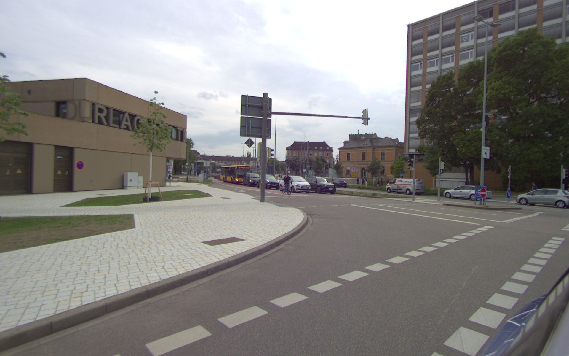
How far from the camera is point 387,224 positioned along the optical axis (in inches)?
375

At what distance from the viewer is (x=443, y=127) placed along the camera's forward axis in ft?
129

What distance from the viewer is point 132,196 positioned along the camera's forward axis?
18.7 m

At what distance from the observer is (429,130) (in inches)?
1754

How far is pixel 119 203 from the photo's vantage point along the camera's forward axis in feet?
49.1

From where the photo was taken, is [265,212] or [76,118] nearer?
[265,212]

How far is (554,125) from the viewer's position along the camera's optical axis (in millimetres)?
35015

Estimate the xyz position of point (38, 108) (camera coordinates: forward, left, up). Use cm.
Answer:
(2099, 1732, 452)

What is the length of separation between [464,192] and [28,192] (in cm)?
3584

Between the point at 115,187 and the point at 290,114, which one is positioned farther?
the point at 115,187

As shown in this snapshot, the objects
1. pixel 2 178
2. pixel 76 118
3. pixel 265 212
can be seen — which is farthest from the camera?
pixel 76 118

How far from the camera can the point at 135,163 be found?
25043mm

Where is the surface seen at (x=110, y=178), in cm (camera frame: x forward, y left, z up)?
(2247, 1296, -26)

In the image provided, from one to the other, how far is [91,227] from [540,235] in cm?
1251

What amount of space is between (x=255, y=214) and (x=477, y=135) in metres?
35.0

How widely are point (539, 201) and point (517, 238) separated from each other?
2304 centimetres

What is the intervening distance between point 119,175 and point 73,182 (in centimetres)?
402

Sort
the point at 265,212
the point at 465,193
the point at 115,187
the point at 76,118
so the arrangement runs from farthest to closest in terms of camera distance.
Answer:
the point at 465,193 → the point at 115,187 → the point at 76,118 → the point at 265,212

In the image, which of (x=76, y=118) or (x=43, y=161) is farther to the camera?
(x=76, y=118)

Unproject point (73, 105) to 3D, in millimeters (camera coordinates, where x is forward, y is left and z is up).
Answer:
(20320, 14304, 4578)

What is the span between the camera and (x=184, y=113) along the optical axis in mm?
32211

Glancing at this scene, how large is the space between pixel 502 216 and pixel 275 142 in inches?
1615

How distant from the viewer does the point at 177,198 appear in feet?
56.1
